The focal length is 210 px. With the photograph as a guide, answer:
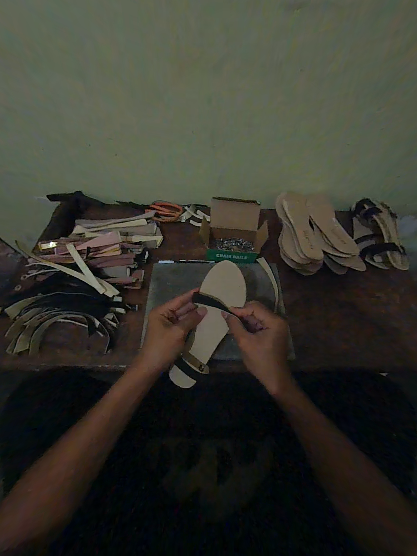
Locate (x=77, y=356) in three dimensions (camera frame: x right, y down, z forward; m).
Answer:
(-0.251, 0.152, 0.400)

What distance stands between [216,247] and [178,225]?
0.459 ft

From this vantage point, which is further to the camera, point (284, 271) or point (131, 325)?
point (284, 271)

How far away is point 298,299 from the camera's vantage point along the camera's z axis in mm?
479

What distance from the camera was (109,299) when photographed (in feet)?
1.424

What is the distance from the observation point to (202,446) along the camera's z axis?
50.3cm

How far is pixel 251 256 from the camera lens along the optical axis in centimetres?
51.3

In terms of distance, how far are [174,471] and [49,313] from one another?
44.2 centimetres

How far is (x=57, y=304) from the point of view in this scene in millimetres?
423

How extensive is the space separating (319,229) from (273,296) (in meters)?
0.212

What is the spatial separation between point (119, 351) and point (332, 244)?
20.41 inches

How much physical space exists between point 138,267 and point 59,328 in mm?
199

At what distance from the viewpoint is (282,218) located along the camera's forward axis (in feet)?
1.767

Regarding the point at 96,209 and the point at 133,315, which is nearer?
the point at 133,315

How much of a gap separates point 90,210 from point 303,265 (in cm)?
58.7

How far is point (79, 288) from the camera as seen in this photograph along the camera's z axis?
0.426 meters

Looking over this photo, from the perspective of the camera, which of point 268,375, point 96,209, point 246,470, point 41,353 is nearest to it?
point 268,375

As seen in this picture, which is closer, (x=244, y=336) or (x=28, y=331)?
(x=244, y=336)

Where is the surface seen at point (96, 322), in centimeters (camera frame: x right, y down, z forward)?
(-22.5, 9.0, 41.7)

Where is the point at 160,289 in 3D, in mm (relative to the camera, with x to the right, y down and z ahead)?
(-108, 26, 463)

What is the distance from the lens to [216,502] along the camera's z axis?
1.461 feet

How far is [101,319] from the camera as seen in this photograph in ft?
1.386

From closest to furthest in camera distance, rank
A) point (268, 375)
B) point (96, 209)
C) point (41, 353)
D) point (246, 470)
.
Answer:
1. point (268, 375)
2. point (41, 353)
3. point (246, 470)
4. point (96, 209)
